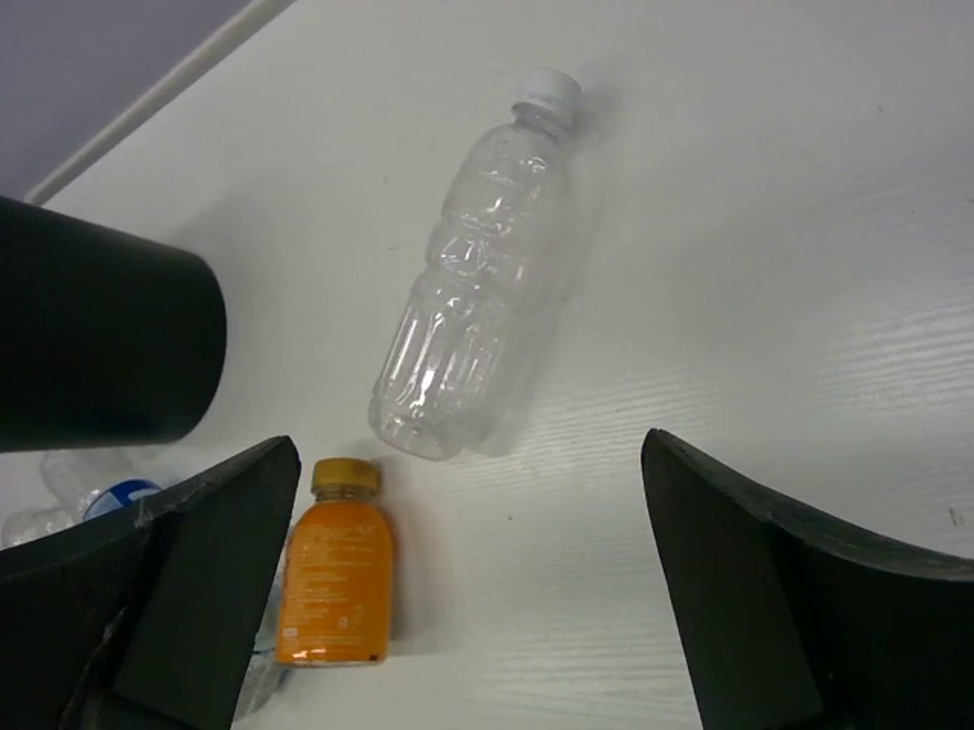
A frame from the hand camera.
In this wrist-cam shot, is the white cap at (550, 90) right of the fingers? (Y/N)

Y

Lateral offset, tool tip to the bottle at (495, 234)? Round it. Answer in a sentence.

My estimate is 1 cm to the right.

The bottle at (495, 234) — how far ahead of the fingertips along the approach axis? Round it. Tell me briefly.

Something like 19 cm.

